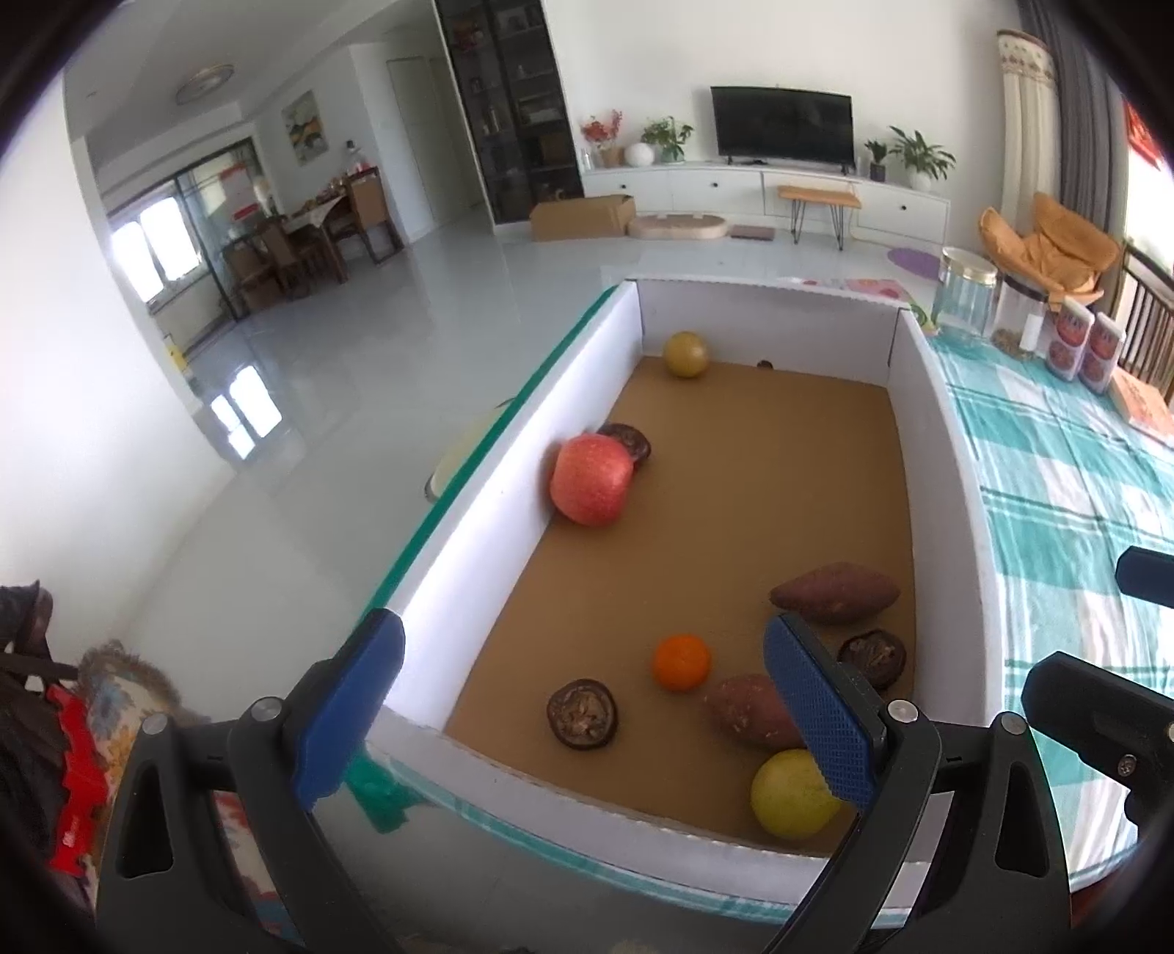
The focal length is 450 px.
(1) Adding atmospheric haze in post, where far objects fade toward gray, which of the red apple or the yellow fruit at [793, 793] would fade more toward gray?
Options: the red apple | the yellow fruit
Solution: the red apple
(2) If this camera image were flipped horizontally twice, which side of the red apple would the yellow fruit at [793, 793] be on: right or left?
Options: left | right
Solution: right
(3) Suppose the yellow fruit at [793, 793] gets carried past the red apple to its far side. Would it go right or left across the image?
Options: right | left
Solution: left
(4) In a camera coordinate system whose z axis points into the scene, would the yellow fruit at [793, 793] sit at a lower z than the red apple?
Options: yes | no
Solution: yes
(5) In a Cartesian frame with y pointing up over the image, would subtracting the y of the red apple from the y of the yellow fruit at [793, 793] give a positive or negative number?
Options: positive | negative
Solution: negative
